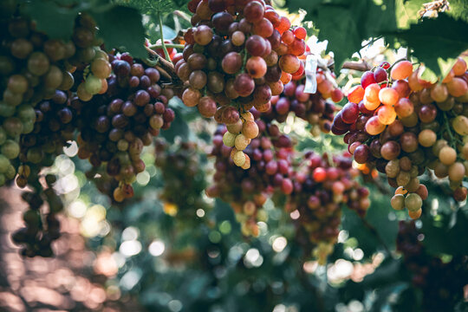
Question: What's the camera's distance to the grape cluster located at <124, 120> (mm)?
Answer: About 698 mm

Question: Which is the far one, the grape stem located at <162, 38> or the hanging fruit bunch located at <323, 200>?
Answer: The hanging fruit bunch

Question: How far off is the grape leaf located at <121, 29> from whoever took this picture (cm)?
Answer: About 60.0 cm

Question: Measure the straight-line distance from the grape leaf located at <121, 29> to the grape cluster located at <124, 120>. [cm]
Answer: About 14.6 cm

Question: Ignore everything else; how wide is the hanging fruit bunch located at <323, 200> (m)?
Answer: About 0.162 m

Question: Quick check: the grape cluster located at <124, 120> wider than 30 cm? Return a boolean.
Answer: False

